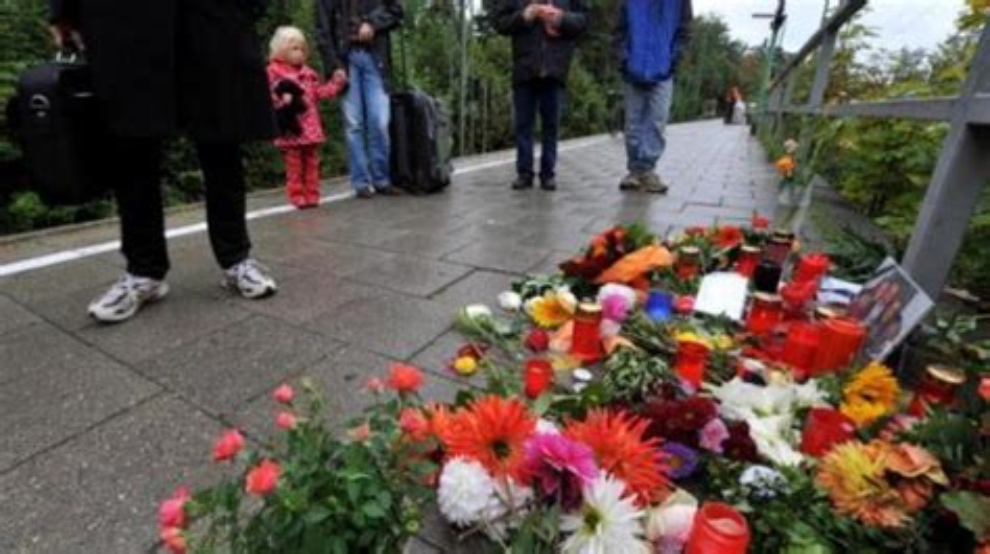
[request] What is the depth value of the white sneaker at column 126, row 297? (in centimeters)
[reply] Maybe 192.2 centimeters.
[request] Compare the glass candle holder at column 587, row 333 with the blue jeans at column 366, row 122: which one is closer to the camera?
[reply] the glass candle holder
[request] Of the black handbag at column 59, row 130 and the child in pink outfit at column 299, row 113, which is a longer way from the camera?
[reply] The child in pink outfit.
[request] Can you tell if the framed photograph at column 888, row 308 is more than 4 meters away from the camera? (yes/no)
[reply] No
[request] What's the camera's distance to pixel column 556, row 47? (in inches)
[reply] Roughly 157.3 inches.
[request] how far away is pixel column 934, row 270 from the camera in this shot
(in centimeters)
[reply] Depth: 164.9 centimeters.
